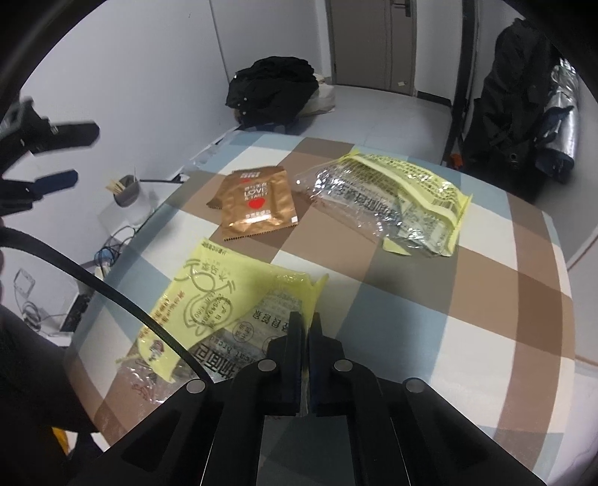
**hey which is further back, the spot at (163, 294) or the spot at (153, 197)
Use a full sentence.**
Comparing the spot at (153, 197) and the spot at (163, 294), the more distant object is the spot at (153, 197).

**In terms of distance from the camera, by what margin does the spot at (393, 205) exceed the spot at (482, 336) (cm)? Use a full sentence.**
The distance from the camera to the spot at (393, 205) minus the distance to the spot at (482, 336) comes out to 5.5 centimeters.

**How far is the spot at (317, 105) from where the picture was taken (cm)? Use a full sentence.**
From the lens, the spot at (317, 105) is about 125.0 centimeters away.

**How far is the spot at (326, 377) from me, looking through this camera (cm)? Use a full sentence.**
Relative to the camera, the spot at (326, 377) sits at a depth of 7.5 centimeters.

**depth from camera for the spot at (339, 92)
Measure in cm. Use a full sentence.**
From the lens, the spot at (339, 92) is about 172.2 centimeters away.

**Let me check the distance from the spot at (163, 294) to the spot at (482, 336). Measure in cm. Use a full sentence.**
The real-world distance between the spot at (163, 294) and the spot at (482, 336) is approximately 23.7 centimeters.

